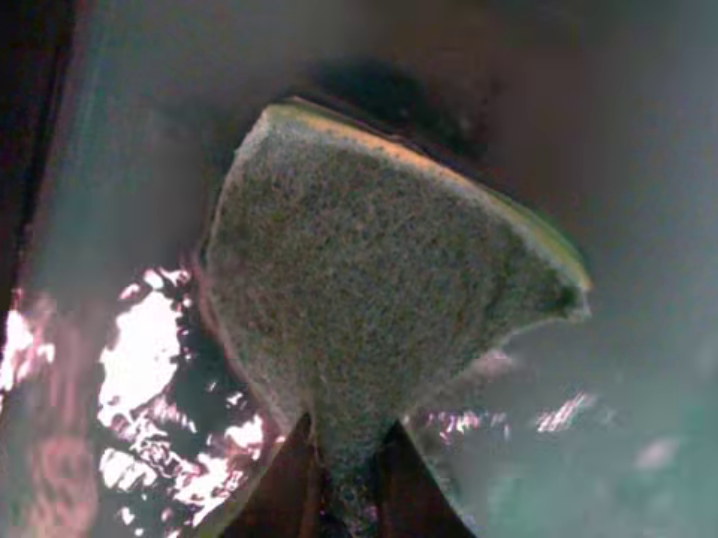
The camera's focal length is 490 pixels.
Guess how far the green scouring sponge at <374, 269> is from the lens. Roughly 8.1 cm from the viewpoint.
From this vantage point, how far off is the spot at <679, 39>? Approximately 9.2 cm.
Camera distance of the spot at <316, 292>? The spot at <316, 292> sits about 8.1 cm away.
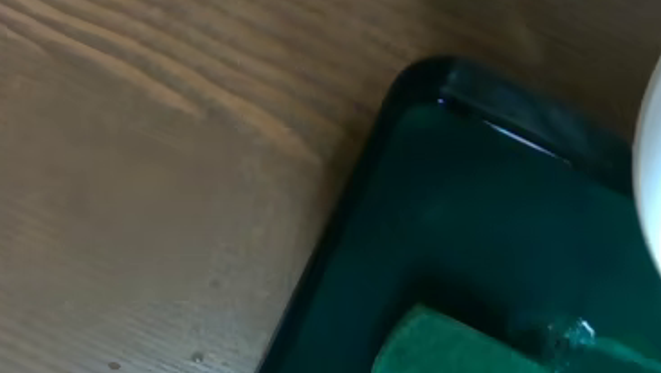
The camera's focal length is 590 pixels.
Guess how far the spot at <580, 168> is from the lens. Roughly 27.0 cm from the viewpoint.
From this vantage point, how far off is the spot at <13, 85>? Approximately 27.5 cm.
Camera distance of the spot at <36, 249>? The spot at <36, 249> sits about 26.3 cm away.
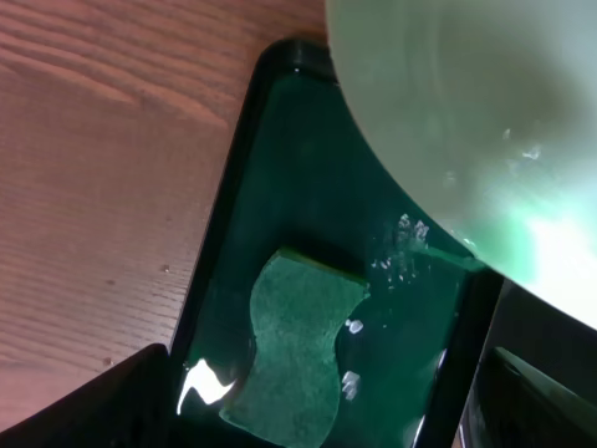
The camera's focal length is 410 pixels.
Guess how far the green sponge at <292, 342> is from the lens. Roughly 25.4 cm from the viewpoint.
From this vantage point, how far off is the spot at <455, 342>? Approximately 27.9 cm.
Camera distance of the green rectangular tray at <236, 187>? The green rectangular tray at <236, 187> sits about 27.5 cm away.
